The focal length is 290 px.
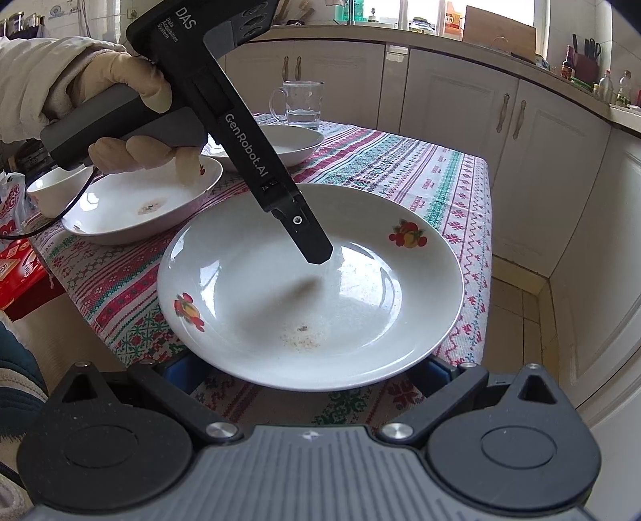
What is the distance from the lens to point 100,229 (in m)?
0.247

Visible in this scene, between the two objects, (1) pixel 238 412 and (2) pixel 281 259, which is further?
(2) pixel 281 259

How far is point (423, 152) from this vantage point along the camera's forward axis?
46.0 centimetres

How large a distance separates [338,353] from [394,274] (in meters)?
0.070

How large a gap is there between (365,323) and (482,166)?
0.446 metres

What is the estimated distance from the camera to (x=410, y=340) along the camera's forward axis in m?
0.128

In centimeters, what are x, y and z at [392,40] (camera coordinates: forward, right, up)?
(72.2, 26.7, 76.4)

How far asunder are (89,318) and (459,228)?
32.9 centimetres

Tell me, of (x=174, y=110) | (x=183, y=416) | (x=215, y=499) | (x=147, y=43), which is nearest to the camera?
(x=215, y=499)

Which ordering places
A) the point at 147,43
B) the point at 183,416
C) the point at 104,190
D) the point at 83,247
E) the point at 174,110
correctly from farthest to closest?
the point at 104,190 > the point at 83,247 > the point at 174,110 > the point at 147,43 > the point at 183,416

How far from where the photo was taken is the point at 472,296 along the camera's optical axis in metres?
0.193

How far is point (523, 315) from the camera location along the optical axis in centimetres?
91.0

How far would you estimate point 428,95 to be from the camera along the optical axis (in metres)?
0.817

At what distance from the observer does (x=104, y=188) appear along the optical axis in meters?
0.286

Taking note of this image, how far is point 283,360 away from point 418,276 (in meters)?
0.094

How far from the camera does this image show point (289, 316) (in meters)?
0.159

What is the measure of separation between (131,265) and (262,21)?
0.210m

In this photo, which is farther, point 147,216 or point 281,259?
point 147,216

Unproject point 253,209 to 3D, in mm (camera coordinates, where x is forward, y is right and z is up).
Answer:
(203, -39, 46)

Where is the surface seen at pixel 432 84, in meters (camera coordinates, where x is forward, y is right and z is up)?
(0.785, 0.406, 0.633)

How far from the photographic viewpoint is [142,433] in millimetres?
49

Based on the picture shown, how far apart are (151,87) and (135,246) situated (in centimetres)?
14.6
